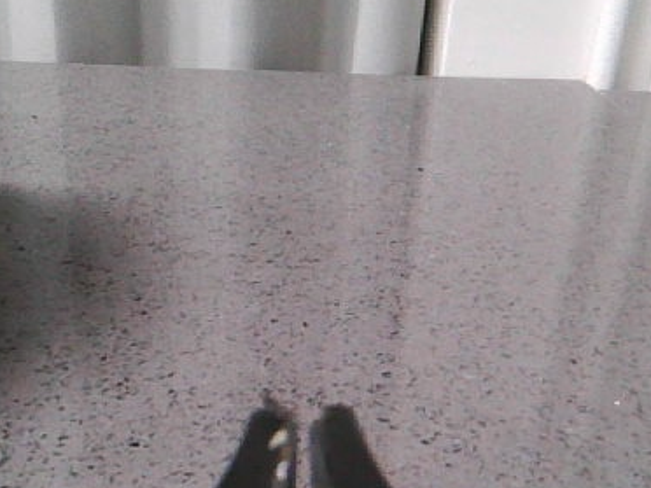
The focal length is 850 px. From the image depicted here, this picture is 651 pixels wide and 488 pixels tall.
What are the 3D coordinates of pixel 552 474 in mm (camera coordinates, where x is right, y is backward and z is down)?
(65, -251, 67)

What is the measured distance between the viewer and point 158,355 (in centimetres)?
29.0

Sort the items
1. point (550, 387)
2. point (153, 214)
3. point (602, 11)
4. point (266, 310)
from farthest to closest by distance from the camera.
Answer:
1. point (602, 11)
2. point (153, 214)
3. point (266, 310)
4. point (550, 387)

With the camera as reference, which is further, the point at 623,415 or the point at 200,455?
the point at 623,415

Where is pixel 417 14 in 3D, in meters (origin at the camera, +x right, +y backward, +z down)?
(0.069, -0.647, -0.173)

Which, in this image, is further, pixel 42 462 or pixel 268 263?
pixel 268 263

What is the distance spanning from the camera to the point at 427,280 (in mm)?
354

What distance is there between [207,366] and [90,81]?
0.355 m

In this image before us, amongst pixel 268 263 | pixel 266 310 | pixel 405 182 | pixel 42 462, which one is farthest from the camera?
pixel 405 182

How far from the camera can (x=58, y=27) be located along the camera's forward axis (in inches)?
23.97

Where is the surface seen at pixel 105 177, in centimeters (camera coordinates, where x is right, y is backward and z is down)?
(-11.2, -43.3, -3.4)

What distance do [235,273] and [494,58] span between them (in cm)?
37.8

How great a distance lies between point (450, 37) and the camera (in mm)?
644

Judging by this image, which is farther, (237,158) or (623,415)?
(237,158)

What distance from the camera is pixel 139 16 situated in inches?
25.32

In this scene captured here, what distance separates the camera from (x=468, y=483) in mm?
245

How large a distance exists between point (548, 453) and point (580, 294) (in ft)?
0.355

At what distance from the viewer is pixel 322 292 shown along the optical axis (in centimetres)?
33.9

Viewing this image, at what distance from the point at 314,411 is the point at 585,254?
0.574 feet

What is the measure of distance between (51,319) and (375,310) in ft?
0.394

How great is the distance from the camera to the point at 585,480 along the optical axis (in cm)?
25.0

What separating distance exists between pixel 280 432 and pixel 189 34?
1.896 ft

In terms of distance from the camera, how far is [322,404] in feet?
0.896
